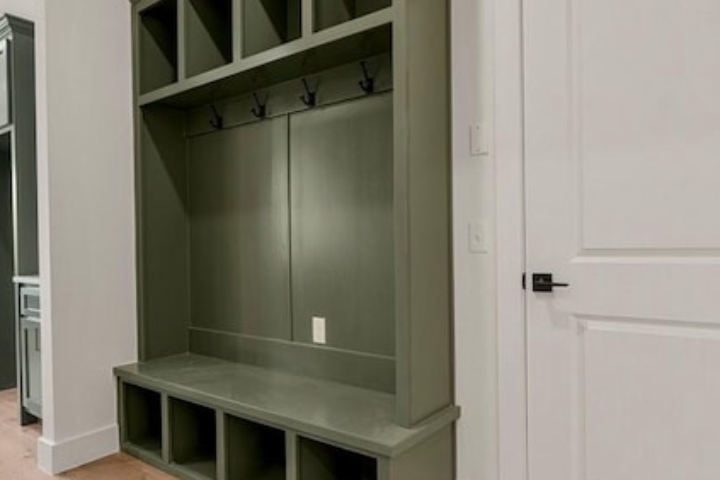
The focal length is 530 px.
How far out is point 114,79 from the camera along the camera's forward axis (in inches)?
109

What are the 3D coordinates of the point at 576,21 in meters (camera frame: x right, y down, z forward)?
(0.72, -0.72, 1.76)

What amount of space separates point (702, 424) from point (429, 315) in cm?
88

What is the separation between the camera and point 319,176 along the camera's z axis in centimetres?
240

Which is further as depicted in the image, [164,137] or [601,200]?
[164,137]

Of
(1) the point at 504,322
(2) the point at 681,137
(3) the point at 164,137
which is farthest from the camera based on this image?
(3) the point at 164,137

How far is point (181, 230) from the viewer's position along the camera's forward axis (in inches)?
117

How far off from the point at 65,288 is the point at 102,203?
46 cm

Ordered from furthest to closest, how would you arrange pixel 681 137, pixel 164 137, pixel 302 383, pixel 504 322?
pixel 164 137, pixel 302 383, pixel 504 322, pixel 681 137

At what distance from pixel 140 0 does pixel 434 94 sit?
70.8 inches

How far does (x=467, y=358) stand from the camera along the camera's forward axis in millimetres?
1981

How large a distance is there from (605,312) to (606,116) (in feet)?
2.08

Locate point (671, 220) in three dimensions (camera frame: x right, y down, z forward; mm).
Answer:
(943, -58, 1598)

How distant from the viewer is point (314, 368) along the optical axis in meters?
2.41

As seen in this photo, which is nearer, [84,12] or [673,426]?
[673,426]

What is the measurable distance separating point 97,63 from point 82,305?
1.23m

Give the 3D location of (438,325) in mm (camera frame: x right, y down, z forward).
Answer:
(289, 318, 1939)

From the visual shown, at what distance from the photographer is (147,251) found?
281cm

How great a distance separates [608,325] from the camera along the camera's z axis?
171 cm

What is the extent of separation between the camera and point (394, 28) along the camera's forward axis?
1787 mm

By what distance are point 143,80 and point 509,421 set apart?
243cm

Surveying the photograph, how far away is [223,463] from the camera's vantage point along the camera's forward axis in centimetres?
217

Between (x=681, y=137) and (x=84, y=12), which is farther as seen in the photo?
(x=84, y=12)
